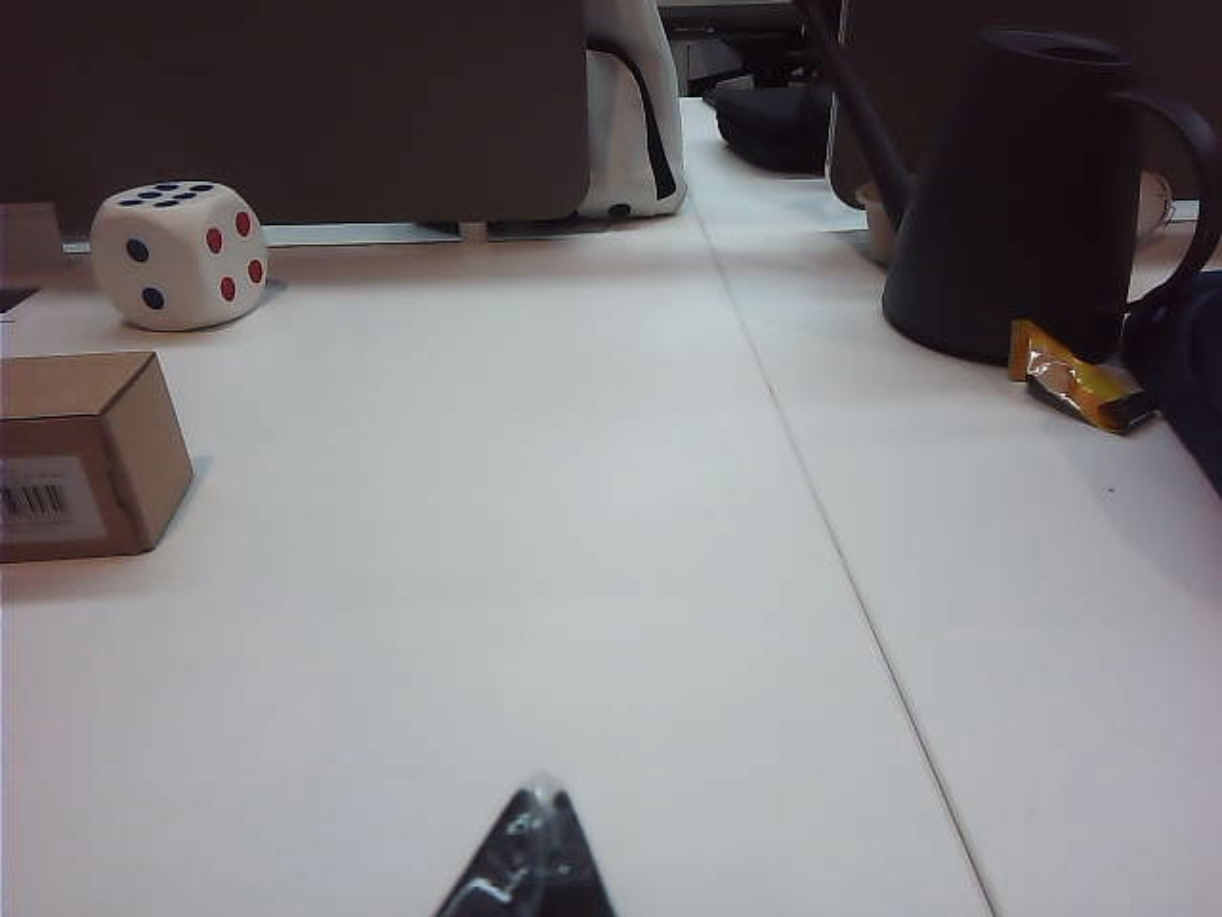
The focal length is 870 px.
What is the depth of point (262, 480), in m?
0.422
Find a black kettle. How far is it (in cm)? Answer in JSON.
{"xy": [1016, 218], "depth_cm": 48.9}
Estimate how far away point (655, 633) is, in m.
0.326
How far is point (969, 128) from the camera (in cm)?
49.8
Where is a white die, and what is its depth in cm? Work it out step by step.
Pixel: (180, 249)
Edges: (178, 182), (178, 329)
Apparent size = 329 - 182 = 147 px
True size: about 10.2 cm
Distance from the camera = focal length * true size / apparent size = 870 * 10.2 / 147 = 60.4 cm
